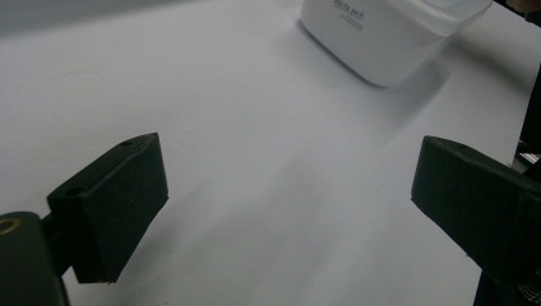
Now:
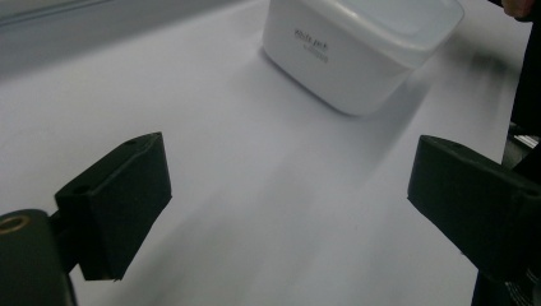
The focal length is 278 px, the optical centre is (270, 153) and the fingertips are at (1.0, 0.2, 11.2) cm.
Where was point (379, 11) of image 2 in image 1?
out of view
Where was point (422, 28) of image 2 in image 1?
[455, 5]
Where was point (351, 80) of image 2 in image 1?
[382, 50]
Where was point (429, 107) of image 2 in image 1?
[449, 91]
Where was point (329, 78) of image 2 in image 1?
[362, 48]
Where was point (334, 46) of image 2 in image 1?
[371, 14]
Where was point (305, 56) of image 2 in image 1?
[341, 26]
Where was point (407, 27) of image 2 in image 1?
[441, 3]
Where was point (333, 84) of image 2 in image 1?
[364, 54]
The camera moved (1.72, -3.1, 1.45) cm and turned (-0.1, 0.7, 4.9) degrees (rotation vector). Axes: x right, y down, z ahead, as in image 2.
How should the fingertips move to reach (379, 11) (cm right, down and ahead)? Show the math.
Match in image 1: out of view, so can't triangulate
Depth by eye ~ 15.4 cm
Right of the camera = (x - centre x) * depth / focal length = (379 - 270) * 15.4 / 278 = 6.0 cm
Down from the camera = (y - centre y) * depth / focal length = (11 - 153) * 15.4 / 278 = -7.9 cm
Offset = (right, down, depth) - fingertips = (6.0, -7.9, 15.4) - (1.0, 0.2, 11.2) = (5.0, -8.1, 4.2) cm
Would the fingertips close on that exact spot? no
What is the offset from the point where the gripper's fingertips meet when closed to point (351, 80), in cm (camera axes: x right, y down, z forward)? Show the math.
Match in image 1: (382, 50)
Lens distortion: small
Corrected for the turn = (382, 50) rotated by (0.1, -0.7, -4.9) degrees = (369, 41)
Disparity in y = 41 - 80 = -39 px
Pixels from centre = 41 - 153 = -112 px
Depth = (focal length * move down - pixels from centre * move ahead) / disparity = (278 * (-3.1) - (-112) * 1.45) / (-39) = (-861.8 - (-162.4)) / (-39) = -699.4 / (-39) = 17.9 cm
Right of the camera = (x - centre x) * depth / focal length = (351 - 270) * 17.9 / 278 = 5.2 cm
Down from the camera = (y - centre y) * depth / focal length = (80 - 153) * 17.9 / 278 = -4.7 cm
Offset = (right, down, depth) - fingertips = (5.2, -4.7, 17.9) - (1.0, 0.2, 11.2) = (4.2, -4.9, 6.7) cm
Would the fingertips close on that exact spot? no
